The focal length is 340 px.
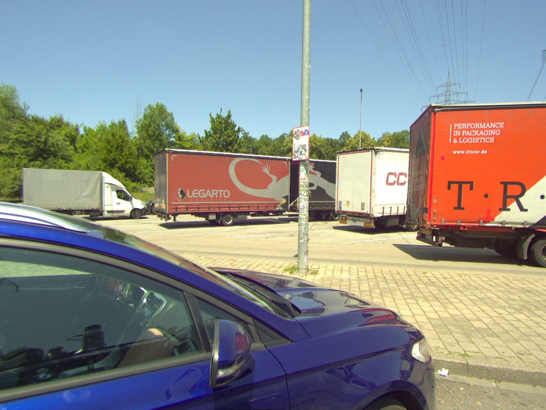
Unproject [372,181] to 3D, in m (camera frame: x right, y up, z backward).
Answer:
(4.66, 1.06, -16.09)

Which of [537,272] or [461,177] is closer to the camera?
[537,272]

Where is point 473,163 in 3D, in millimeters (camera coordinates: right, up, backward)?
(5205, 1040, -8988)

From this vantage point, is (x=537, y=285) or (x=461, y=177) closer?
(x=537, y=285)

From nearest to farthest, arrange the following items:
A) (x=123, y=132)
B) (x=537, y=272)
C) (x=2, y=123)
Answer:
1. (x=537, y=272)
2. (x=123, y=132)
3. (x=2, y=123)

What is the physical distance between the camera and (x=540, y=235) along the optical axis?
30.3 ft

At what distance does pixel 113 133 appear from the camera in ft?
121

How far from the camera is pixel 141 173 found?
39.2 metres

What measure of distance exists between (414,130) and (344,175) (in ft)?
27.1

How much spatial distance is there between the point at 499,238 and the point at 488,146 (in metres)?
2.47

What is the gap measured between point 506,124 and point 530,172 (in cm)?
132

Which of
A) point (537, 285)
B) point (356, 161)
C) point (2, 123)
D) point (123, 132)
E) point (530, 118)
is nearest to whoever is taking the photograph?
point (537, 285)

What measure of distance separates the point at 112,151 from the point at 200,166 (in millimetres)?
22627

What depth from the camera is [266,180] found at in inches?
802

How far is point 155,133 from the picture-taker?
131 ft

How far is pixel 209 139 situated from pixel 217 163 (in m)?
26.3

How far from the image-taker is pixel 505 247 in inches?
353

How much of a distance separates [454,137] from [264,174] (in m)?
12.4

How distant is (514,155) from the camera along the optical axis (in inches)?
348

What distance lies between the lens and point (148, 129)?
130 ft

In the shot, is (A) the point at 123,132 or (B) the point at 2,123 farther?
(B) the point at 2,123

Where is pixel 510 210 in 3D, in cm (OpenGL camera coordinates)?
(605, -14, -884)

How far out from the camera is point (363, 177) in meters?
16.3
